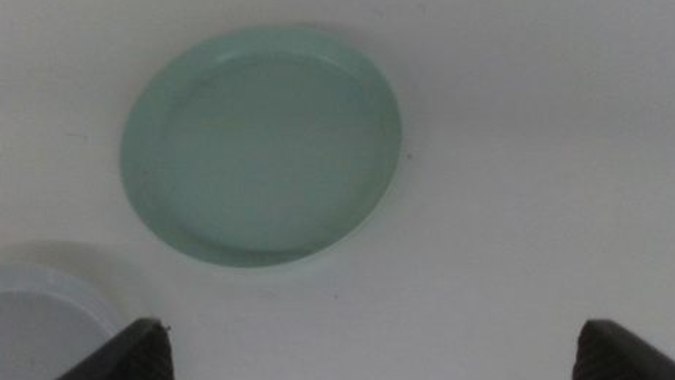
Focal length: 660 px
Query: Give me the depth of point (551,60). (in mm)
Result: 457 millimetres
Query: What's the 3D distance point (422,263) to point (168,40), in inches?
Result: 10.1 inches
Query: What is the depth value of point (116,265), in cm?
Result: 40.7 centimetres
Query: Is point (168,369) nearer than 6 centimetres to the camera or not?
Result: No
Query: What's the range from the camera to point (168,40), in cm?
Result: 49.2 centimetres
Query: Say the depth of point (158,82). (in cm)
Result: 45.0 centimetres
